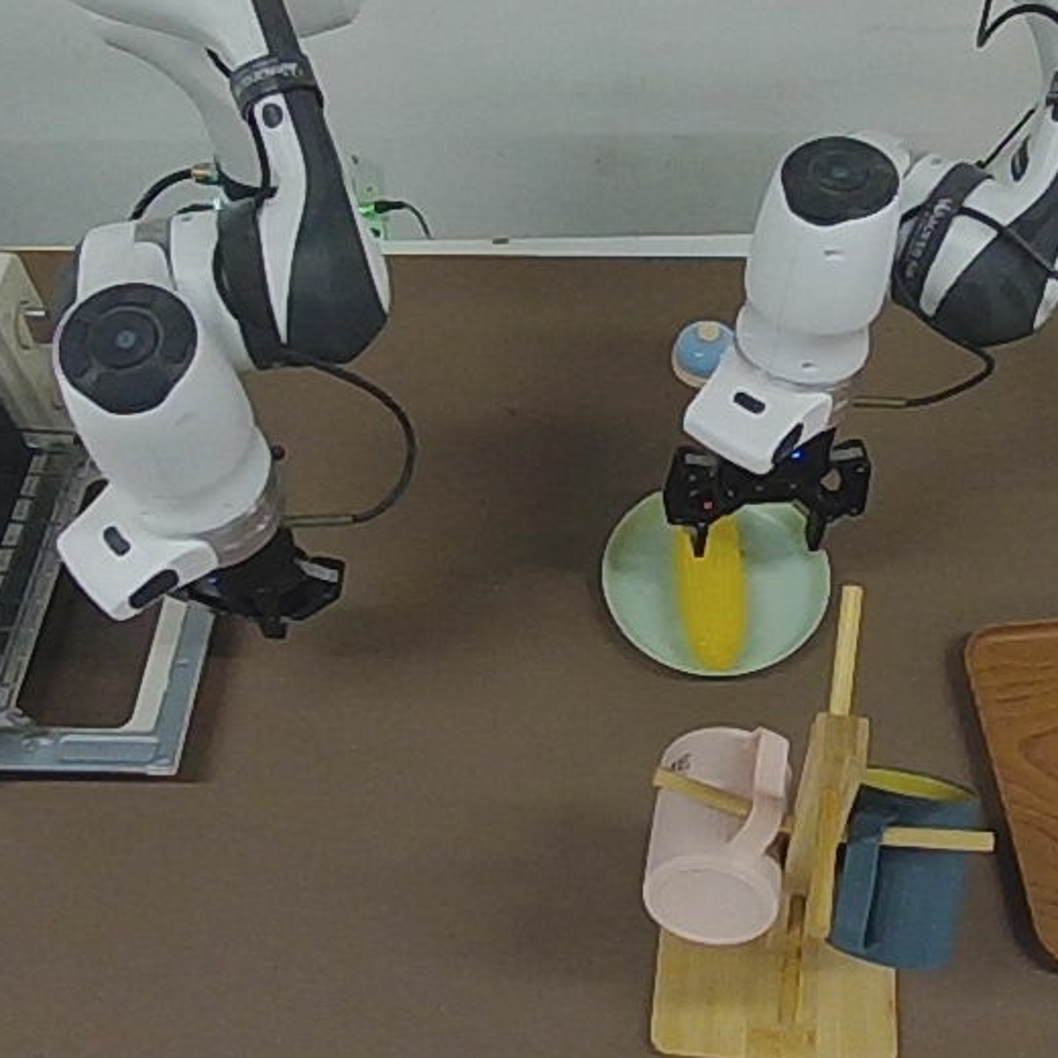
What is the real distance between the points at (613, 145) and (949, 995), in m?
1.402
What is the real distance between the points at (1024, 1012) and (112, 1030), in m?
0.602
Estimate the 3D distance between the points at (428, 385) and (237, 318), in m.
0.437
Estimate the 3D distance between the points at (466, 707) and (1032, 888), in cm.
43.3
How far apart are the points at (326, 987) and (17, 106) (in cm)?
149.0
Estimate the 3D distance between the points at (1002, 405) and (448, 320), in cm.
52.3
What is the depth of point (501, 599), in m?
1.015
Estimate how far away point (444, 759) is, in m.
0.930
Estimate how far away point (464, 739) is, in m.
0.942
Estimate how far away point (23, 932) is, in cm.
85.5
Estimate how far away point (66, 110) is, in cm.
180.6
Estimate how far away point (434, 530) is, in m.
1.051
